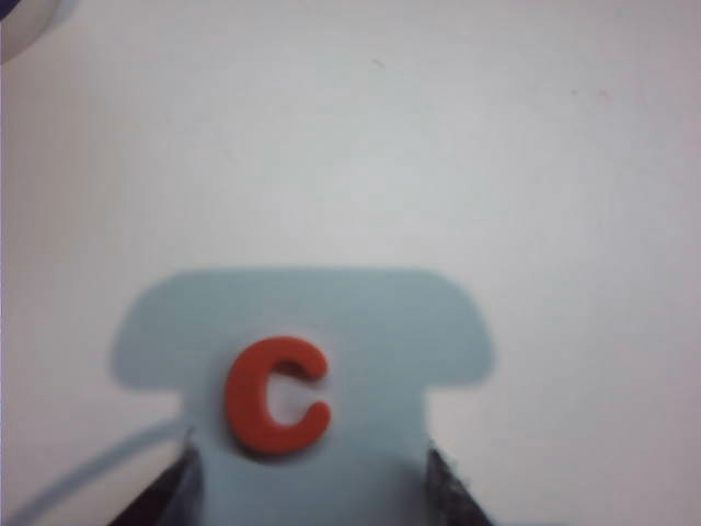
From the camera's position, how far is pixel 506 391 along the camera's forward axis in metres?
0.112

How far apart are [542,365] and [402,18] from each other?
0.098 meters

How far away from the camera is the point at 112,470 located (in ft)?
0.345

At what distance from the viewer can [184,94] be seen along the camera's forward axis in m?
0.129

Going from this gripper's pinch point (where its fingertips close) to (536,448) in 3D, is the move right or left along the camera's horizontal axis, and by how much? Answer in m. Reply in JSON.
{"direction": "right", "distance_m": 0.048}

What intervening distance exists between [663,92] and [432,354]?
0.095m

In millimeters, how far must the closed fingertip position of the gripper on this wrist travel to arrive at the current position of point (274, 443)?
10

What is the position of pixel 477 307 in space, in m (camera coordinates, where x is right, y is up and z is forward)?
(0.028, -0.011, 0.117)

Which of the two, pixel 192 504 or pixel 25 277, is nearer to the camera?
pixel 192 504

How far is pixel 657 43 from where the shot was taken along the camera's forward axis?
0.138 meters

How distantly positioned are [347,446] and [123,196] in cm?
7.9

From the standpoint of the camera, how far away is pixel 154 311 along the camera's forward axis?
114 mm

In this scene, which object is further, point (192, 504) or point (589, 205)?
point (589, 205)

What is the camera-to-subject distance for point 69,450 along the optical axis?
106mm

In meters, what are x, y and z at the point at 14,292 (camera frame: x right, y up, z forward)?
(-0.078, -0.007, 0.114)

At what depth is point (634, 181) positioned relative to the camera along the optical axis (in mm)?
127

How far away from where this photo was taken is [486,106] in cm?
13.1

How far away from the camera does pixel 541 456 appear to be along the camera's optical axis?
0.109 meters

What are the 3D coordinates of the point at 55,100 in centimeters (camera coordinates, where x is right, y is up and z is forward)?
(-7.7, 4.1, 12.7)

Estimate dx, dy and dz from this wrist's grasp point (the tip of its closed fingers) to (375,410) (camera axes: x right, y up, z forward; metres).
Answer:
(0.013, 0.004, 0.014)

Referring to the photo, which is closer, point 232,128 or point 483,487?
point 483,487

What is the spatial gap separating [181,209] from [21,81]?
56 mm

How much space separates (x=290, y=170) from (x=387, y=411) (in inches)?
2.44
